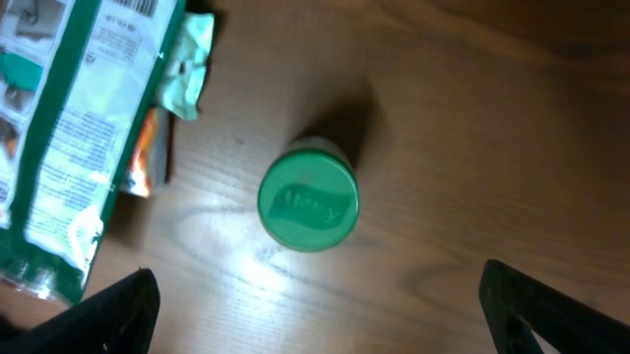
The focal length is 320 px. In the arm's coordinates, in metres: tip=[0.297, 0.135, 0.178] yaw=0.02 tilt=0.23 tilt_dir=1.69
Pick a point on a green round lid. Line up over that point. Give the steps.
Green round lid: at (309, 188)
Going straight down, the gripper lands at: (316, 200)
Gap right in the image ≈ -0.005 m
Gap up in the image ≈ 0.007 m
Image right, in the arm's axes = (cos(yaw), sin(yaw)) = (cos(0.02), sin(0.02)) = (1.000, 0.020)
Image up, in the arm's axes = (-sin(yaw), cos(yaw)) = (-0.020, 1.000)
Move = gap right * image right + gap up * image up = -0.005 * (1.000, 0.020) + 0.007 * (-0.020, 1.000) = (-0.005, 0.007) m
Target = tip + move = (0.297, 0.135) + (-0.005, 0.007) = (0.292, 0.142) m
Distance to move = sqrt((-0.005)^2 + 0.007^2) = 0.009 m
Lined up before the move (within 0.02 m)? 0.009 < 0.02, so yes
